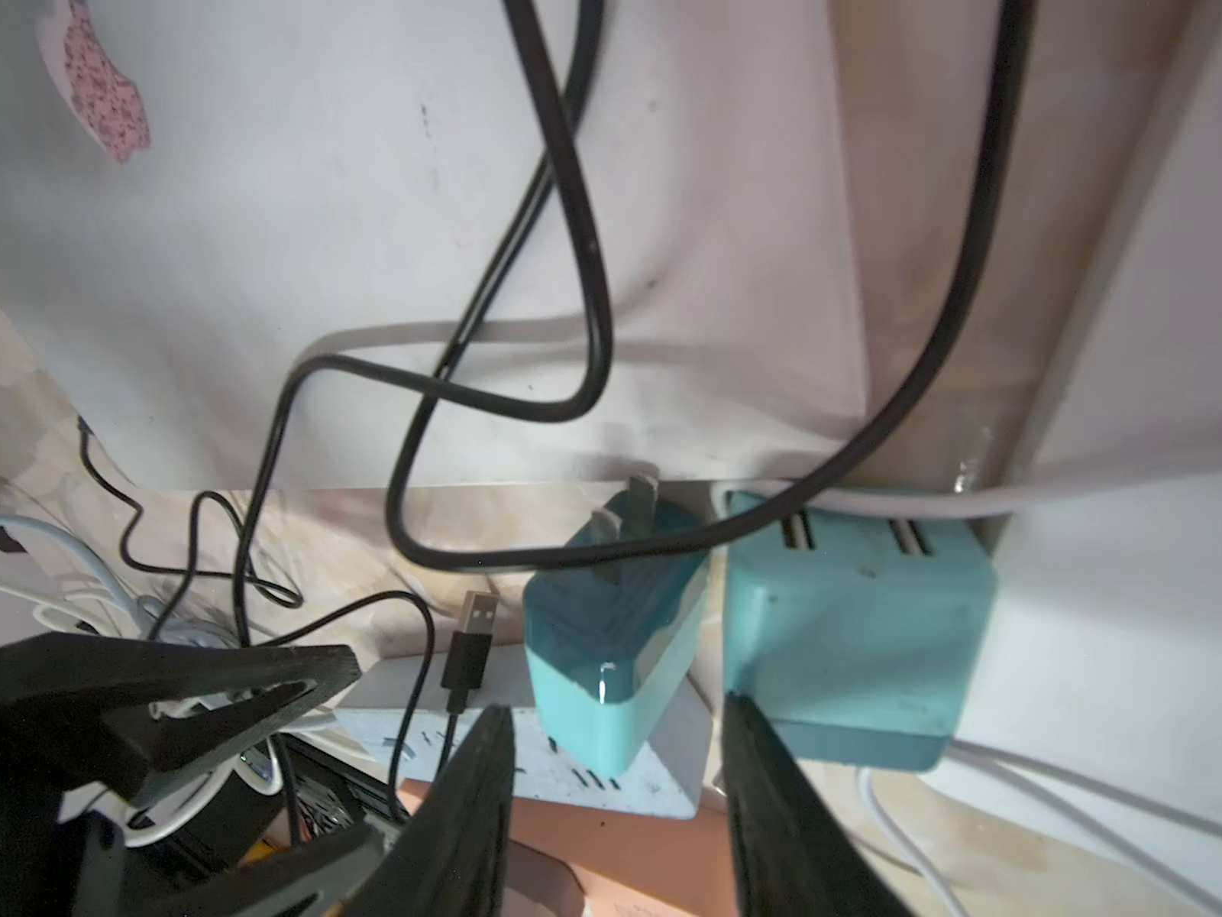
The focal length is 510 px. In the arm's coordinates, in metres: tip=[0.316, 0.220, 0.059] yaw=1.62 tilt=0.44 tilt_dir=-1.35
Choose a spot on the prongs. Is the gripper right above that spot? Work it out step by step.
Prongs: pixel (642, 490)
Where the gripper would land: (619, 737)
Gap right in the image ≈ -0.009 m (measured in the arm's xy plane; from this camera angle, the point appears right of the landing spot)
Gap up in the image ≈ 0.030 m
Image right, in the arm's axes = (cos(yaw), sin(yaw)) = (cos(1.62), sin(1.62)) = (-0.049, 0.999)
Image up, in the arm's axes = (-sin(yaw), cos(yaw)) = (-0.999, -0.049)
Move = gap right · image right + gap up · image up = -0.009 · (-0.049, 0.999) + 0.030 · (-0.999, -0.049) = (-0.030, -0.010) m
Target = tip + move = (0.316, 0.220) + (-0.030, -0.010) = (0.286, 0.210) m
Length of the move = √((-0.030)² + (-0.010)²) = 0.032 m
Lined up (within 0.02 m)? 0.032 ≥ 0.02, so no
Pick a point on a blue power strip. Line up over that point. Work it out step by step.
Blue power strip: pixel (670, 769)
Where the gripper would land: (619, 737)
Gap right in the image ≈ 0.005 m
Gap up in the image ≈ -0.048 m
Image right, in the arm's axes = (cos(yaw), sin(yaw)) = (cos(1.62), sin(1.62)) = (-0.049, 0.999)
Image up, in the arm's axes = (-sin(yaw), cos(yaw)) = (-0.999, -0.049)
Move = gap right · image right + gap up · image up = 0.005 · (-0.049, 0.999) + (-0.048) · (-0.999, -0.049) = (0.048, 0.007) m
Target = tip + move = (0.316, 0.220) + (0.048, 0.007) = (0.364, 0.227) m
Length of the move = √(0.048² + 0.007²) = 0.049 m
Lined up already (within 0.02 m)? 0.049 ≥ 0.02, so no
